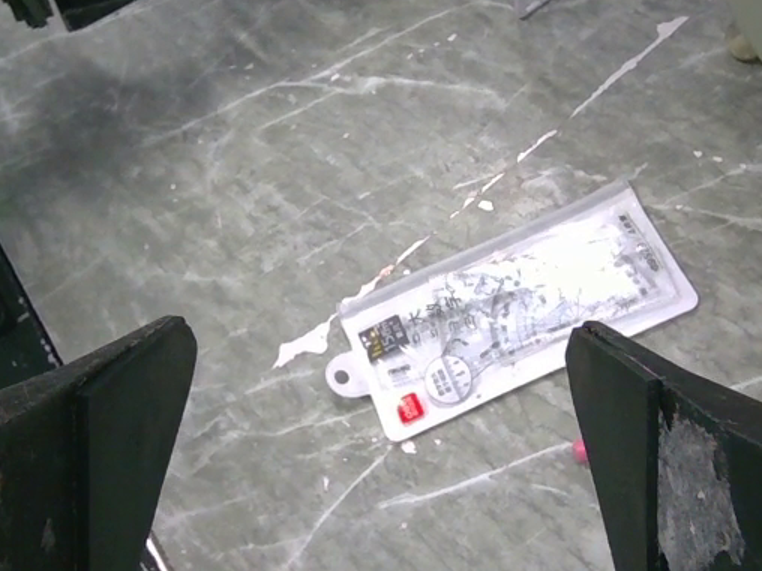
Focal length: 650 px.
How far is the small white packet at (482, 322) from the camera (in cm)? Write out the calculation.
True span ≈ 19.1 cm
Opposite edges: (333, 390), (661, 241)
Span in pixels = sqrt((661 - 333)^2 + (390 - 241)^2) = 360 px
Distance = focal length * true span / span in pixels = 650 * 19.1 / 360 = 34.5 cm
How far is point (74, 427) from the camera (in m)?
0.10
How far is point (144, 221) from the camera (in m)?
0.43
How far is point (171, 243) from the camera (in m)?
0.41
